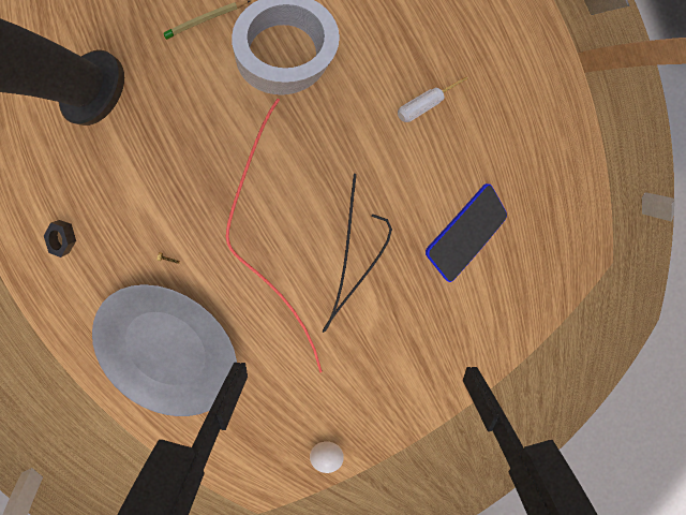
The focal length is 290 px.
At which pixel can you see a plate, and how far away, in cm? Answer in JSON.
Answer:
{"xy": [162, 350], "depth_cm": 32.0}

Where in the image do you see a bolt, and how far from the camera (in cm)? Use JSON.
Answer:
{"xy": [167, 259], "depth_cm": 29.3}

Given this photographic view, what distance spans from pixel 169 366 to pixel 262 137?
31.2 cm

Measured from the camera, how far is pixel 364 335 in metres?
0.39

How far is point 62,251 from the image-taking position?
9.34 inches

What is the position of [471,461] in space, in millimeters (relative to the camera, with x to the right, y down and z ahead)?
(1060, 1690, 1869)

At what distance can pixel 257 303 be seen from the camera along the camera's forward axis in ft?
1.12

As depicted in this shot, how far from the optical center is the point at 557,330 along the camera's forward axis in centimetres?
165.4

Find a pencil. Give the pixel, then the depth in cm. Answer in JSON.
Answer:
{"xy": [204, 18], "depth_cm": 22.5}

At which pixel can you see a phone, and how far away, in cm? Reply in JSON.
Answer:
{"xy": [466, 233], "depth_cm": 38.4}

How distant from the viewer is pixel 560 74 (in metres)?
0.37

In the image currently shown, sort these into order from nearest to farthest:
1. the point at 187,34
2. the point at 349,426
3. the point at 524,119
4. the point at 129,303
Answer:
the point at 187,34 < the point at 129,303 < the point at 524,119 < the point at 349,426

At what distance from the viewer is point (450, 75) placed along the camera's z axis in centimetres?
32.4

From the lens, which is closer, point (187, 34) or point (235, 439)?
point (187, 34)

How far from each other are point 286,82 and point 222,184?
0.13m

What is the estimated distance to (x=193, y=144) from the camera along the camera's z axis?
0.27 meters

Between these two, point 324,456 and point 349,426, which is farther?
point 349,426

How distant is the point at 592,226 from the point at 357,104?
0.58m

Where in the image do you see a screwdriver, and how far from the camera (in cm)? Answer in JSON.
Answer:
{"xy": [423, 103], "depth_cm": 30.7}

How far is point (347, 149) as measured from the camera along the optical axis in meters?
0.32

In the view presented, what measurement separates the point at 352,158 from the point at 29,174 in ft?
1.40

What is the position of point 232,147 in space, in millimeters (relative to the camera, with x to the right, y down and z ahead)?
(-119, -118, 287)
